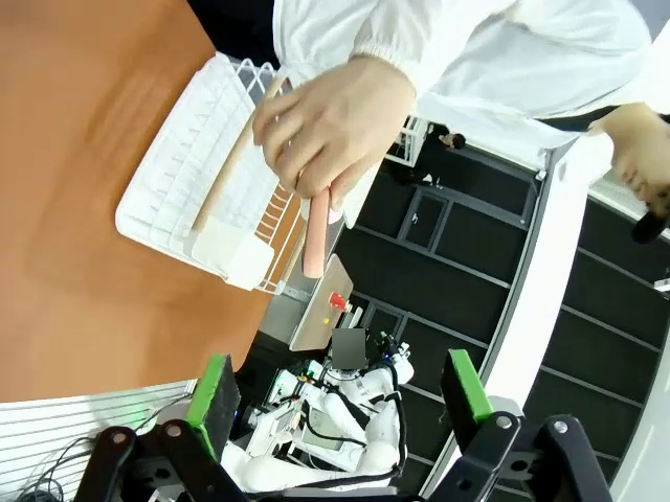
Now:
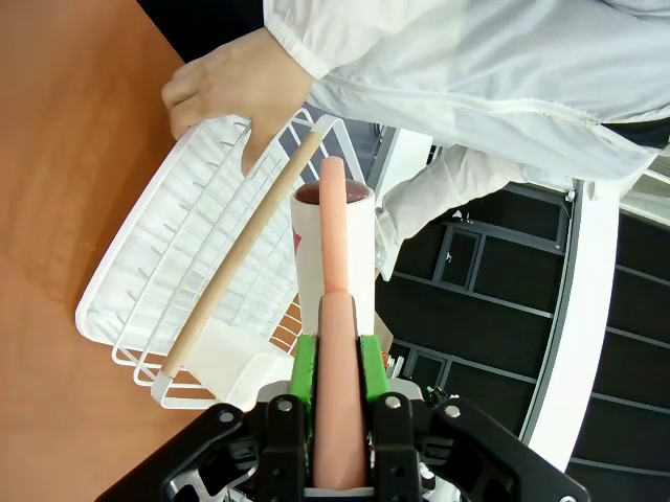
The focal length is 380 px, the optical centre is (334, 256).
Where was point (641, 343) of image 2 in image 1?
[593, 325]
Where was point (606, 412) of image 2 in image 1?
[553, 385]
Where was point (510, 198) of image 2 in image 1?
[481, 169]
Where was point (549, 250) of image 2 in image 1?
[513, 224]
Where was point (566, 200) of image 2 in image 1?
[536, 178]
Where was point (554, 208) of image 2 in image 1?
[523, 185]
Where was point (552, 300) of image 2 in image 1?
[511, 272]
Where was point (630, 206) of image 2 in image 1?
[598, 194]
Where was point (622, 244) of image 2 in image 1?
[586, 228]
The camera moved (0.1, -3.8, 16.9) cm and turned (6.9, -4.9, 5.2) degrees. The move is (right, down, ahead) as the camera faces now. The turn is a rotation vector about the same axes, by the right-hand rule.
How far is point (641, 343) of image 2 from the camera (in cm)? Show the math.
In image 1: (593, 325)
Lens distortion: too large to triangulate
Estimated depth ≈ 391.6 cm
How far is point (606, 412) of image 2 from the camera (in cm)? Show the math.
In image 1: (553, 385)
Lens distortion: too large to triangulate
Estimated depth ≈ 380.4 cm
